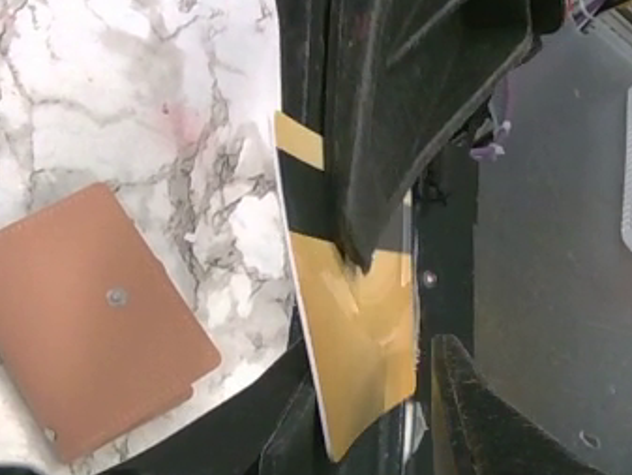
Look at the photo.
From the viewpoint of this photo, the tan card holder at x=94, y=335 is 32.9 cm away.
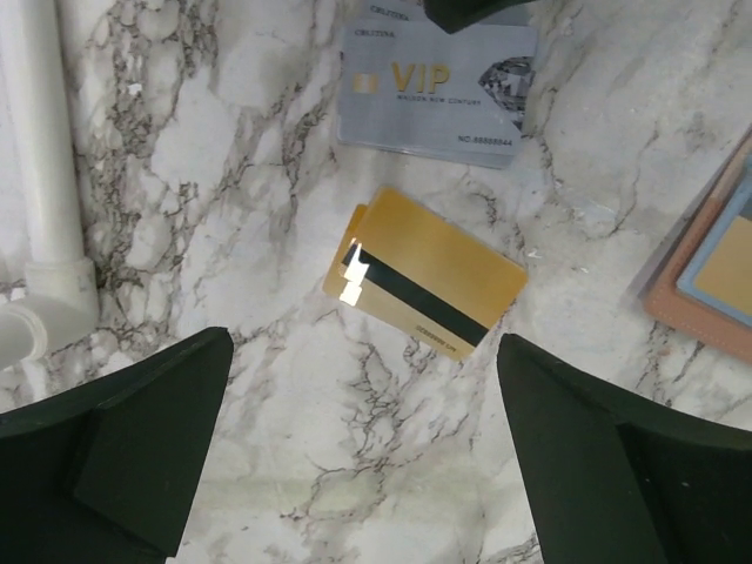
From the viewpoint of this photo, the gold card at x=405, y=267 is 24.1 cm away.
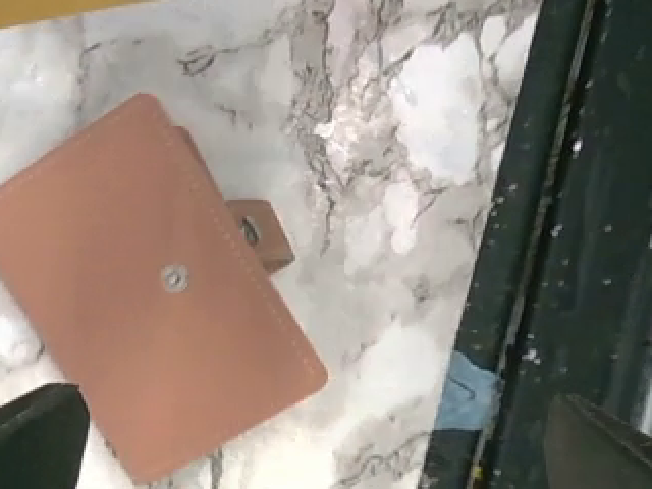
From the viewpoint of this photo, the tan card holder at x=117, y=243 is 24.2 cm away.
